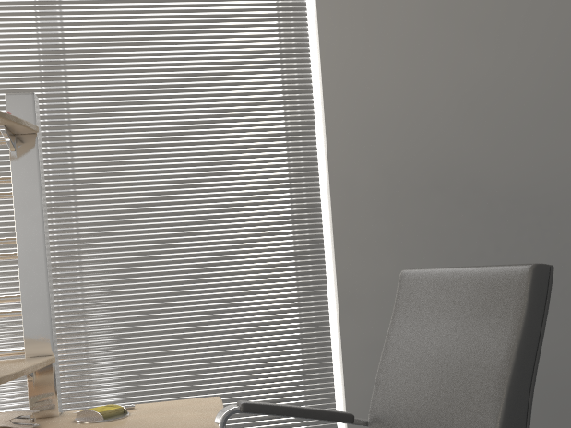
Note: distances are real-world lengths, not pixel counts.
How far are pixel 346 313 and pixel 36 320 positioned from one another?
1.32 m

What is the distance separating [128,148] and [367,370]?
123cm

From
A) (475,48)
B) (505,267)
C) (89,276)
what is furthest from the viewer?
(475,48)

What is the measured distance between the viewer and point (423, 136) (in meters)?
3.18

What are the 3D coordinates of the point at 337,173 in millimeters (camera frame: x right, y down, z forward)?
(197, -152, 3123)

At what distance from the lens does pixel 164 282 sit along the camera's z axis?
10.1 feet

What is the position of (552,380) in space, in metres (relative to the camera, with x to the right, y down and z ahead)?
(1.06, 0.66, 3.19)

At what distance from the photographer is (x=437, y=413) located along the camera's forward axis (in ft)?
5.20

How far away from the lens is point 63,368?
118 inches

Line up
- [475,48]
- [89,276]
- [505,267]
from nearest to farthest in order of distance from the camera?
[505,267]
[89,276]
[475,48]

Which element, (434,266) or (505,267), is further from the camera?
(434,266)

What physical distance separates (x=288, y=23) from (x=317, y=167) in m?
0.56

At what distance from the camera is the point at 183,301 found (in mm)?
3078

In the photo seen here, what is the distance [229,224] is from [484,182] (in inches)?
39.9

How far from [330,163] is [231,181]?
0.38 meters

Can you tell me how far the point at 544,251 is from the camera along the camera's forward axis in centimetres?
322

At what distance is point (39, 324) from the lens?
210 cm

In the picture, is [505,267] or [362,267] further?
[362,267]

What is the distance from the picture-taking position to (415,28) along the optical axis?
3.21m

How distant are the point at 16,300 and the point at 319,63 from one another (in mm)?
1545

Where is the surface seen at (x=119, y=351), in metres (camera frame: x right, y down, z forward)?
(-0.61, 0.51, 3.03)

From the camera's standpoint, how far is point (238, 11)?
318 centimetres
